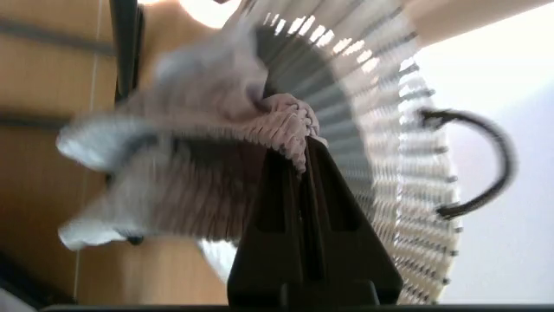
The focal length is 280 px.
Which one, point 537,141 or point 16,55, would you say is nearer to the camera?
point 16,55

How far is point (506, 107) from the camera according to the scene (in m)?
0.637

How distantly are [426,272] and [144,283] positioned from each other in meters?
0.531

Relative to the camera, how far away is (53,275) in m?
0.509

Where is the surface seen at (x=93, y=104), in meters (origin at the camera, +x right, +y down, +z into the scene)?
(-0.333, -0.097, 0.509)

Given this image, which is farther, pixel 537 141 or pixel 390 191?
pixel 537 141

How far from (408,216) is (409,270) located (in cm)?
8.0

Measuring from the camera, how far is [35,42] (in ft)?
1.533

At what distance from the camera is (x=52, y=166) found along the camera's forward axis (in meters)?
0.492

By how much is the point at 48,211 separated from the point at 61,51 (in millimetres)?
283

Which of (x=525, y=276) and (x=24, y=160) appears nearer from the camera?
(x=24, y=160)

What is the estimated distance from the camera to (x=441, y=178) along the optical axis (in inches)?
15.36

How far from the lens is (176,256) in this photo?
0.616m

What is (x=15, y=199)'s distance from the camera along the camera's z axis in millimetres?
471

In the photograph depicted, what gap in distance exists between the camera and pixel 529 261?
62.2cm

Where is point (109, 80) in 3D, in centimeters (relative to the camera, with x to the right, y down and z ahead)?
(-31.0, -14.4, 52.0)

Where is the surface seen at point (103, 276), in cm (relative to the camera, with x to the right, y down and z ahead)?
(-34.0, 23.3, 55.0)

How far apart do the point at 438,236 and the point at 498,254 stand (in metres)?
0.401

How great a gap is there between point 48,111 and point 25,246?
23.8 cm

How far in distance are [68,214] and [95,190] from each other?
60 mm

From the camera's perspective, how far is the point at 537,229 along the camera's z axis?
610 mm
